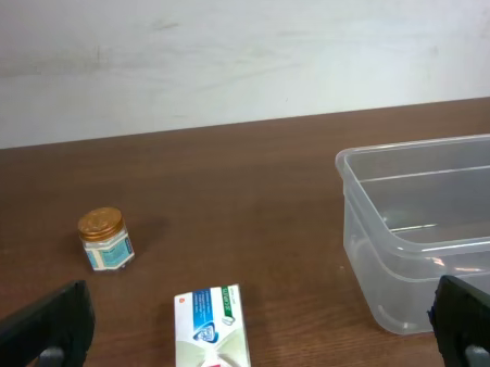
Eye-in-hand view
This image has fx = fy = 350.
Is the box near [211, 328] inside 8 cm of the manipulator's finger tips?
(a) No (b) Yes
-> (a)
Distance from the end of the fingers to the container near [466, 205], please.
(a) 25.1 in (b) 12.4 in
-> (b)
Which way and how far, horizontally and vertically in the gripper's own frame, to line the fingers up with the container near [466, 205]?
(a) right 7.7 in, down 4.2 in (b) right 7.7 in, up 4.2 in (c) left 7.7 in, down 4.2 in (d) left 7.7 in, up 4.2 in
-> (a)
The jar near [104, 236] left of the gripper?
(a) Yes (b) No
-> (a)
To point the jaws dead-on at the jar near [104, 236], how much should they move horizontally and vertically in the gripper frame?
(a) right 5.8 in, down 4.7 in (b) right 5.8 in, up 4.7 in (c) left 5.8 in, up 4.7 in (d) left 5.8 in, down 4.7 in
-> (d)
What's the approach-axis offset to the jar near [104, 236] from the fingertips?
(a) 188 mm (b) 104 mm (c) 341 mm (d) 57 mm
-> (a)
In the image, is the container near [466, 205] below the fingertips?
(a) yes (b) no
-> (b)
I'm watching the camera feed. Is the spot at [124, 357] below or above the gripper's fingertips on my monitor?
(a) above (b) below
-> (b)
